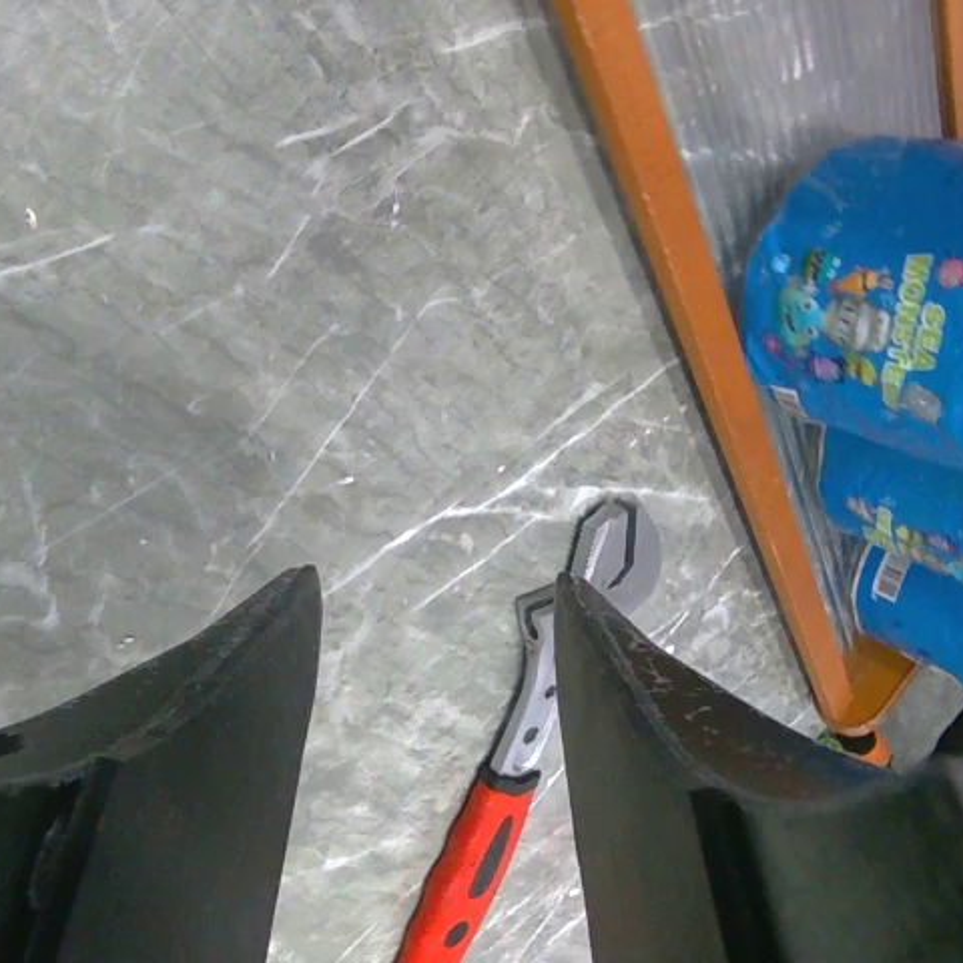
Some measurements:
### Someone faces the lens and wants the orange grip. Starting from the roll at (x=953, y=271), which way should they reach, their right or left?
right

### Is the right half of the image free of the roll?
no

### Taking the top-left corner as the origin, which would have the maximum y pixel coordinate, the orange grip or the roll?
the orange grip

